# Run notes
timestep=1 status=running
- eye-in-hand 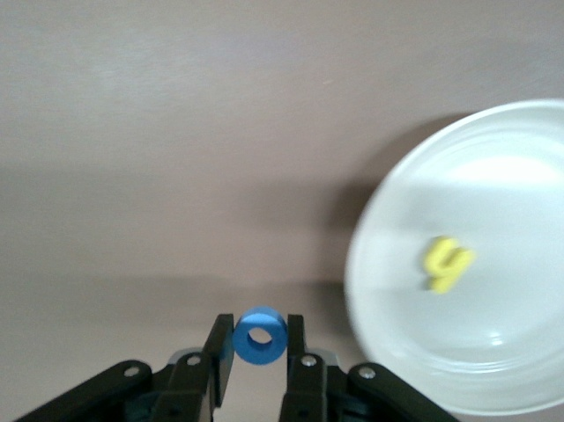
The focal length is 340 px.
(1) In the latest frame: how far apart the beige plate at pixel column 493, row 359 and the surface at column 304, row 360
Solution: 18.7 cm.
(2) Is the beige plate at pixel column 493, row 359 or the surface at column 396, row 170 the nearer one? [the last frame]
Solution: The surface at column 396, row 170.
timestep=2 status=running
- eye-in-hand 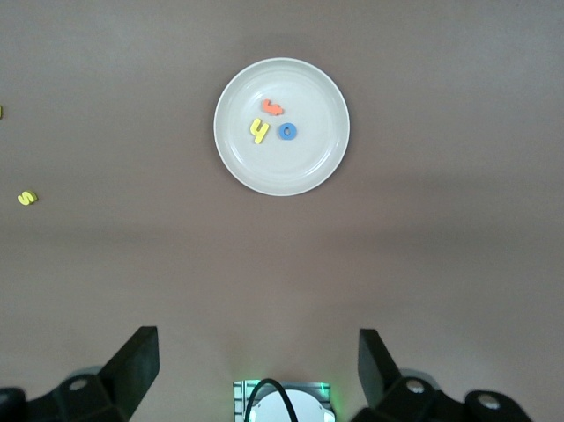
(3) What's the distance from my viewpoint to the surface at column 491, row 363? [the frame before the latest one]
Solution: 23.3 cm.
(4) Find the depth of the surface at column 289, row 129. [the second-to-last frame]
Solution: 20.7 cm.
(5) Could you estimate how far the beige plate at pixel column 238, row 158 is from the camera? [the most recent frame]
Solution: 52.6 cm.
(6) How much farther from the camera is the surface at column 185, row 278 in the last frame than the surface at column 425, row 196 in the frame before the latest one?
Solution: 40.0 cm.
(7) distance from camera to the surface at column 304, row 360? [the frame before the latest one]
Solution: 11.7 cm.
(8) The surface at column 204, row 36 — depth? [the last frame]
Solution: 48.0 cm.
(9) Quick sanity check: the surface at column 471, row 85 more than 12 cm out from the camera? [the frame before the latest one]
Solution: Yes.
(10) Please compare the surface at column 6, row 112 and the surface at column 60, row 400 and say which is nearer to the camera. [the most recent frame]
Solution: The surface at column 60, row 400.
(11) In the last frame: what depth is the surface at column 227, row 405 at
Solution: 70.5 cm.
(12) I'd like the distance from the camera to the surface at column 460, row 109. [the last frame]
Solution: 50.7 cm.
